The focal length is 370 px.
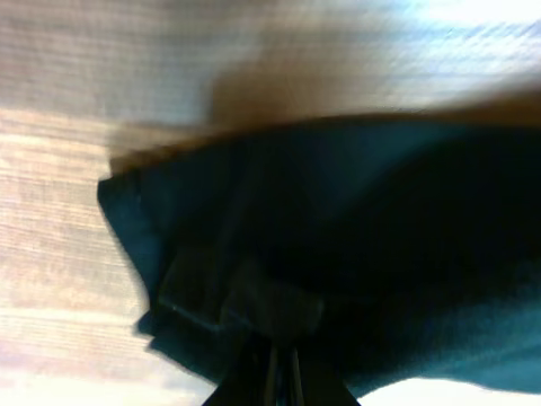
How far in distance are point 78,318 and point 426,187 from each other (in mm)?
258

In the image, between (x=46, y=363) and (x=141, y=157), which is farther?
(x=46, y=363)

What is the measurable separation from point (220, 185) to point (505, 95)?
12.3 cm

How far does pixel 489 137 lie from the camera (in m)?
0.141

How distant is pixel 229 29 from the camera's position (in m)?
0.129

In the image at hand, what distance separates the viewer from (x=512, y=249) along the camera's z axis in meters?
0.169

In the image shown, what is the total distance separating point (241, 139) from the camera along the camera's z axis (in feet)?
0.517

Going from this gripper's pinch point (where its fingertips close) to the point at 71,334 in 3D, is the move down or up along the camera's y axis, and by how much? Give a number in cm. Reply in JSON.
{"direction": "down", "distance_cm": 6.9}

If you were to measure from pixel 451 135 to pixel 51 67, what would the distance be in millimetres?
161

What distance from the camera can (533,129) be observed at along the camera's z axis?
13.9cm

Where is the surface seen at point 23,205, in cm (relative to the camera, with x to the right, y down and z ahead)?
(-13.3, 0.2, 20.1)

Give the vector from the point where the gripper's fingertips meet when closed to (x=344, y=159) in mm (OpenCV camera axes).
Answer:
(28, -52, 60)

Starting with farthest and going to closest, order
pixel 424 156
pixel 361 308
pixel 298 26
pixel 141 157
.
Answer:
pixel 361 308, pixel 141 157, pixel 424 156, pixel 298 26

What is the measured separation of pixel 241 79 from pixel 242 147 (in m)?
0.030

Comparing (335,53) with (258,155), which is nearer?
(335,53)

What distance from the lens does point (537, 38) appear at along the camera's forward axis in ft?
0.389

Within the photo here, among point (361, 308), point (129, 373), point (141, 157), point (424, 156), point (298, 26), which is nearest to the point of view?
point (298, 26)

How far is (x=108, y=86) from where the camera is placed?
14.9 centimetres

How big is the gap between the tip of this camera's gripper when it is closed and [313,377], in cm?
3.4

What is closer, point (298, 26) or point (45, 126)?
point (298, 26)

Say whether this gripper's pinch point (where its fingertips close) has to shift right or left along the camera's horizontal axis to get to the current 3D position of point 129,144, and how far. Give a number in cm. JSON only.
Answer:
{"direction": "left", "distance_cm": 6.6}

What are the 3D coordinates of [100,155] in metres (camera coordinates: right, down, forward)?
(-0.078, -0.022, 0.172)

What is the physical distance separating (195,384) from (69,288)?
0.488 feet

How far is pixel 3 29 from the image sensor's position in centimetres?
13.9

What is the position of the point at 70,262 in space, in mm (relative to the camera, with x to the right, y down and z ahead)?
(-123, 37, 231)

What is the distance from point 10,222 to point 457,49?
0.238m

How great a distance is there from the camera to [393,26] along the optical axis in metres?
0.122
